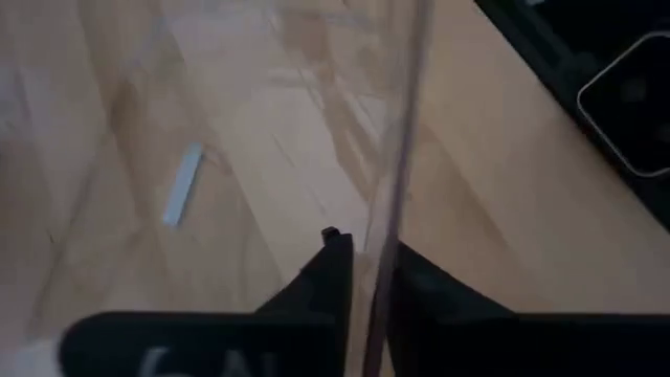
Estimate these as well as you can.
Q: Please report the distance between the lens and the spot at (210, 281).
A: 15.2 cm.
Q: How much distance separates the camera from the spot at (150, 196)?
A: 16.6 cm.
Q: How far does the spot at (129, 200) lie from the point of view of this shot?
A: 16.6 cm.
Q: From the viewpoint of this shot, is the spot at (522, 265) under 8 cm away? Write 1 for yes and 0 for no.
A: 0
